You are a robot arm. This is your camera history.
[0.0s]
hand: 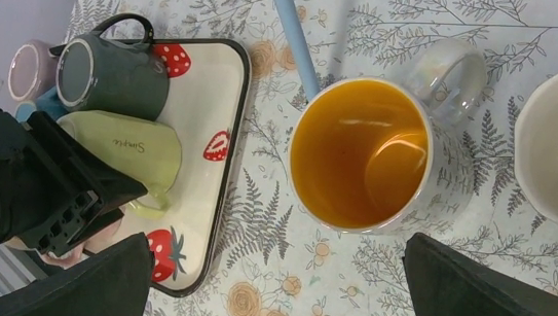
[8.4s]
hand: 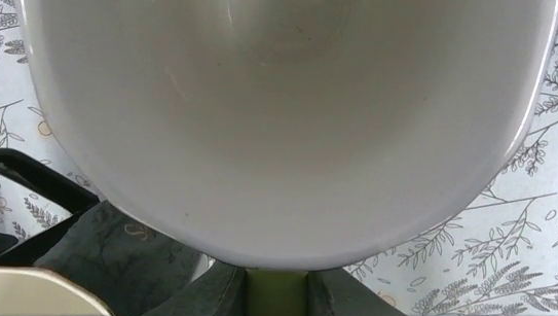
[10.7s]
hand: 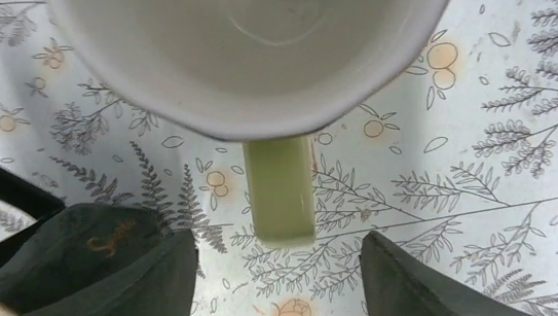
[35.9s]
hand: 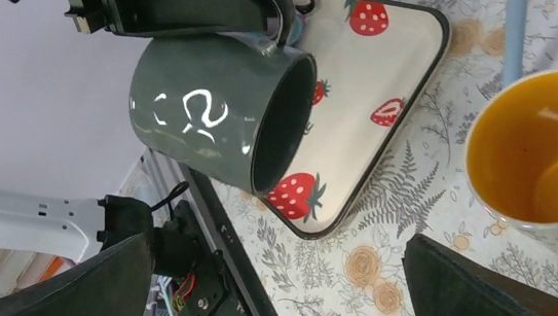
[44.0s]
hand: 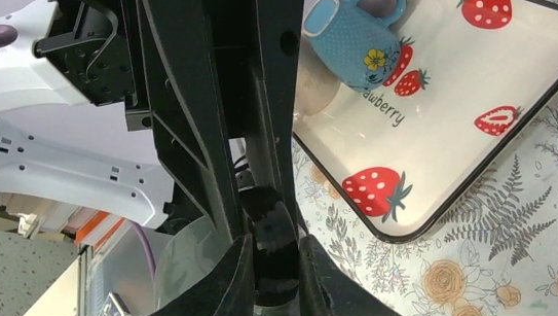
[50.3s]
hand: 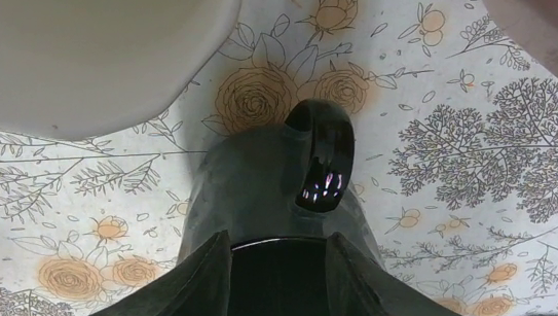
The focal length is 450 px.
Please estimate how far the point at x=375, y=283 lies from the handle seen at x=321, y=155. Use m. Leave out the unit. 0.062
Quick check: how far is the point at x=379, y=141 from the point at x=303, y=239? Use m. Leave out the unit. 0.100
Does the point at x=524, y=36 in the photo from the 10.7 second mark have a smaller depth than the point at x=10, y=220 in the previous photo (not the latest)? yep
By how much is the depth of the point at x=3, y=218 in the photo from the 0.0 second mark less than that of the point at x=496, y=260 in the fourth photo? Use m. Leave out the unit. 0.047
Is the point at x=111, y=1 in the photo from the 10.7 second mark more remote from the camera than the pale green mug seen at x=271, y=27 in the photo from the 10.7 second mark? nope
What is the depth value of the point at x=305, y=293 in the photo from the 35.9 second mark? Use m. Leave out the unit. 0.459
